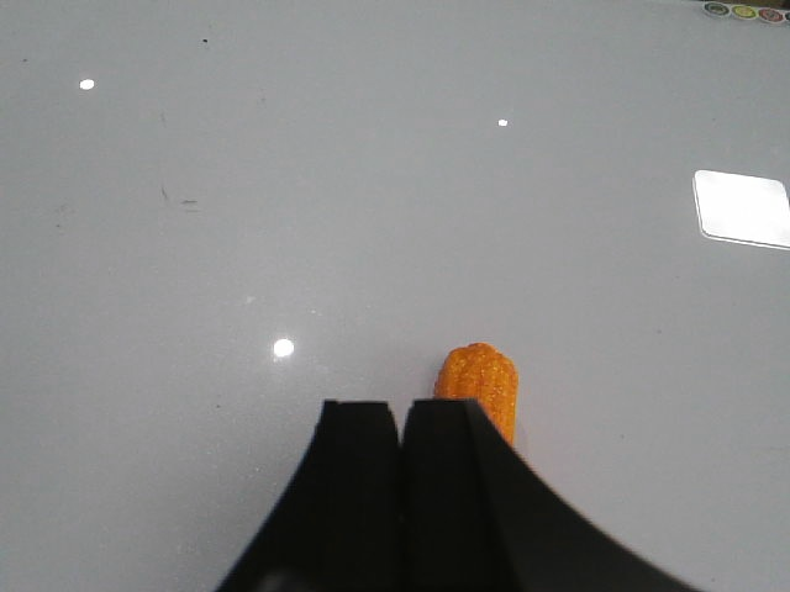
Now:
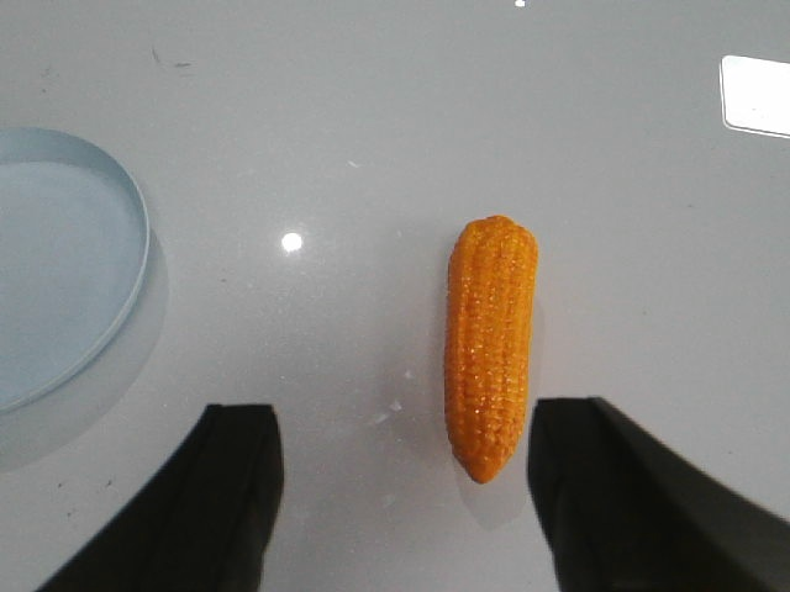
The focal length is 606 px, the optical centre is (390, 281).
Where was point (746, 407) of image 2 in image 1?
[724, 532]
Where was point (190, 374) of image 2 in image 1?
[181, 502]
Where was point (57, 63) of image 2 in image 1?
[72, 200]
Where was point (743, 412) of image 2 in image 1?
[722, 537]
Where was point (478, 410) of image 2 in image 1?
hidden
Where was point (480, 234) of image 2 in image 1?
[463, 362]
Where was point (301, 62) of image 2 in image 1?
[298, 199]
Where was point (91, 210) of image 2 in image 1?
[95, 338]
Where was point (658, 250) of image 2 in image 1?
[631, 375]
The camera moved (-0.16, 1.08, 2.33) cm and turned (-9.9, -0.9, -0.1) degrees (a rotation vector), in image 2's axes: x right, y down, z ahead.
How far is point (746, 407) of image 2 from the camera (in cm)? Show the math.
Match in image 1: (724, 532)
Lens distortion: small
Without the rotation = (724, 532) rotated by (9.9, 0.9, 0.1) degrees = (718, 419)
Parallax in x = 718 − 746 = -28 px
Pixels from centre = 718 − 390 = 328 px
Depth = (focal length × move right − pixels from centre × move ahead) ÷ parallax = (606 × (-0.16) − 328 × 2.33) ÷ (-28) = (-96.96 − 764.24) ÷ (-28) = -861.2 ÷ (-28) = 30.8 cm
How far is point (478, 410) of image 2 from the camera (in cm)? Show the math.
Match in image 1: hidden, so can't triangulate
Estimated depth ≈ 27.8 cm
